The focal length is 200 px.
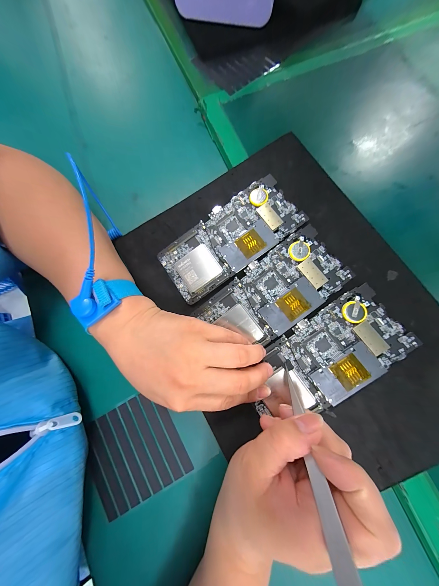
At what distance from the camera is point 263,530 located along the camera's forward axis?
116 mm

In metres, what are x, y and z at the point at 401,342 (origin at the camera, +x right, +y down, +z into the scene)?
(0.162, 0.044, 0.174)

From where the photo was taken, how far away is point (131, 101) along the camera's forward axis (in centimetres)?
50.1

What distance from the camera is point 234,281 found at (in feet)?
0.679

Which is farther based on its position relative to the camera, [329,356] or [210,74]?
[210,74]

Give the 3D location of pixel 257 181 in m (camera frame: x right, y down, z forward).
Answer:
(0.042, -0.123, 0.216)

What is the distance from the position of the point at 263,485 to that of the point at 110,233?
0.278 meters

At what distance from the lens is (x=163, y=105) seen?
467 millimetres

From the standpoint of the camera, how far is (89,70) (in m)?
0.471

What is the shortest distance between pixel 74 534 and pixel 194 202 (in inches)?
12.66

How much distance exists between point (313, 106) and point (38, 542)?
626mm

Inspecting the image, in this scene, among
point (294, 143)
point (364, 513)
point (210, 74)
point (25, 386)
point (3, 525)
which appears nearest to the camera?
point (364, 513)

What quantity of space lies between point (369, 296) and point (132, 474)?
29.3 centimetres

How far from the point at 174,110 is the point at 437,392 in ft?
2.165

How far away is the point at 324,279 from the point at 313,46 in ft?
1.096

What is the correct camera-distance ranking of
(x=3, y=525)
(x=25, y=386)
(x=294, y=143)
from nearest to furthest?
(x=3, y=525) → (x=25, y=386) → (x=294, y=143)

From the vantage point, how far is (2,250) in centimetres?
18.7

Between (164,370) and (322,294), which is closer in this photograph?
(164,370)

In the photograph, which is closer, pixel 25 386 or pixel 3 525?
pixel 3 525

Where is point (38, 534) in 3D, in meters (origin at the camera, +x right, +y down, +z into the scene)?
(-0.130, 0.174, 0.141)

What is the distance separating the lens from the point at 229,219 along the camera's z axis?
8.60 inches

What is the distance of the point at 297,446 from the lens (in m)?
0.124

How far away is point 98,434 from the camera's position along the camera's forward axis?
207 millimetres
